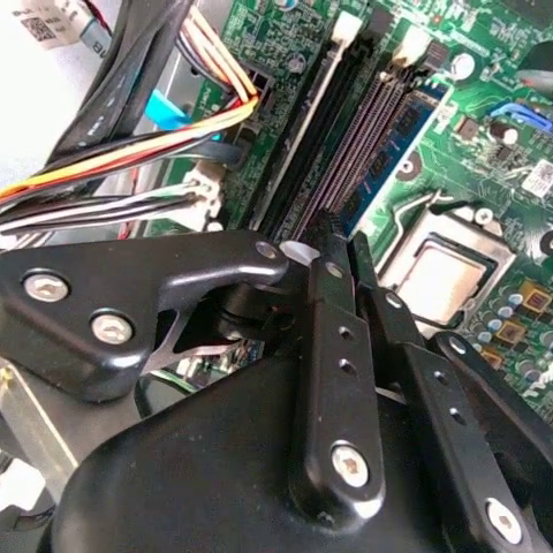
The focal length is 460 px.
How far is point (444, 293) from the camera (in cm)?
19.6
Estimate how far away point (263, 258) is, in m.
0.114
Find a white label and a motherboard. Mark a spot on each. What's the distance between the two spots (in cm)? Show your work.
White label: at (545, 175), depth ≈ 17.9 cm
Motherboard: at (512, 210), depth ≈ 18.5 cm
Offset in the image plane ≈ 1.6 cm
Depth offset = 18.5 - 17.9 = 0.6 cm
Total distance = √(offset in the image plane² + depth offset²) = √(1.6² + 0.6²) = 1.7 cm
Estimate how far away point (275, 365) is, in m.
0.089
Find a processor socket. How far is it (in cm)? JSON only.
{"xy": [447, 265], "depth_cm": 19.0}
